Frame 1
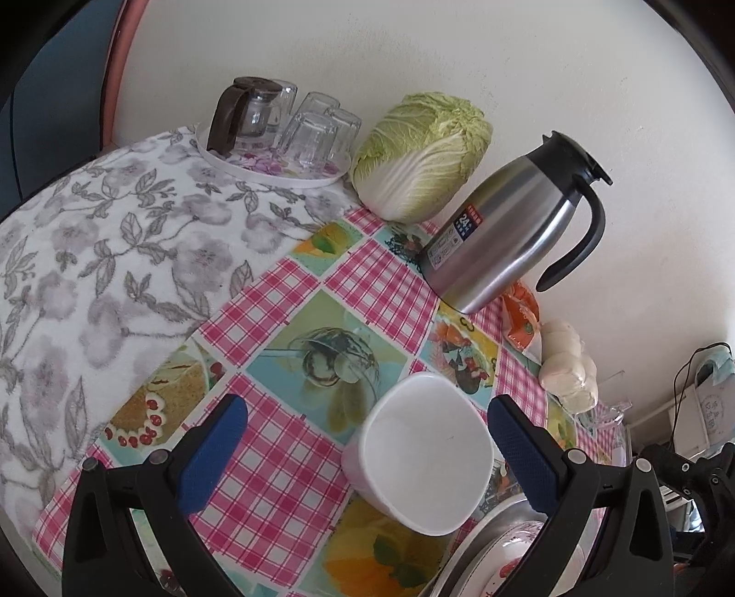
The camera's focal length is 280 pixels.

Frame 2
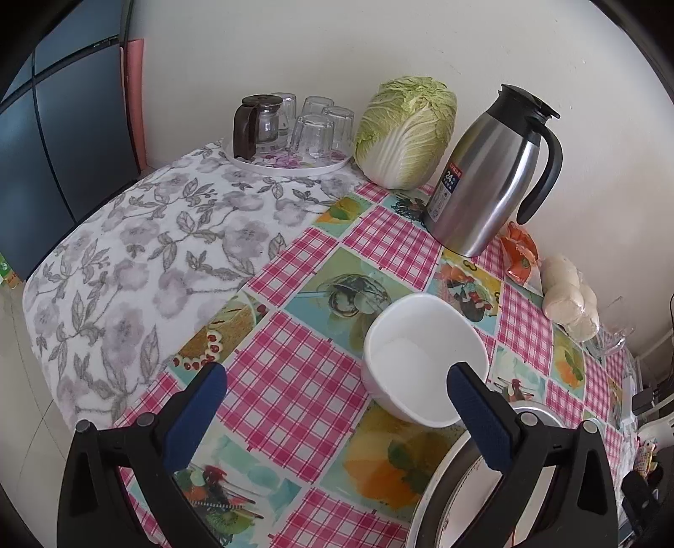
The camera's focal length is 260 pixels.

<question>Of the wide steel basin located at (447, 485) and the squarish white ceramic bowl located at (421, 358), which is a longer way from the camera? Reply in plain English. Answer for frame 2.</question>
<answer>Between the wide steel basin located at (447, 485) and the squarish white ceramic bowl located at (421, 358), the one lying at greater depth is the squarish white ceramic bowl.</answer>
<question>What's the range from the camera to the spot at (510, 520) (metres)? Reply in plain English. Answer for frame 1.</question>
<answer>The distance between the lens and the spot at (510, 520) is 0.166 m.</answer>
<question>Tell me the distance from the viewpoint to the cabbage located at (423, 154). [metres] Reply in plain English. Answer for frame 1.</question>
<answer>By my estimate, the cabbage located at (423, 154) is 0.290 m from the camera.</answer>
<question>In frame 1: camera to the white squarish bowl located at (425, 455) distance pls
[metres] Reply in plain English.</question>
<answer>Seen from the camera, the white squarish bowl located at (425, 455) lies at a depth of 0.224 m.</answer>
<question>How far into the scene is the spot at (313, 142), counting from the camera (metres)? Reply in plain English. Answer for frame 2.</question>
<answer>The range from the camera to the spot at (313, 142) is 0.390 m.</answer>
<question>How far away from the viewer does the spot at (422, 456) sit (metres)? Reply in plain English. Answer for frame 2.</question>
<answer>The spot at (422, 456) sits 0.197 m from the camera.</answer>
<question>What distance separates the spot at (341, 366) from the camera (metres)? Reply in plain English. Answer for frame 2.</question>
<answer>The depth at the spot at (341, 366) is 0.238 m.</answer>
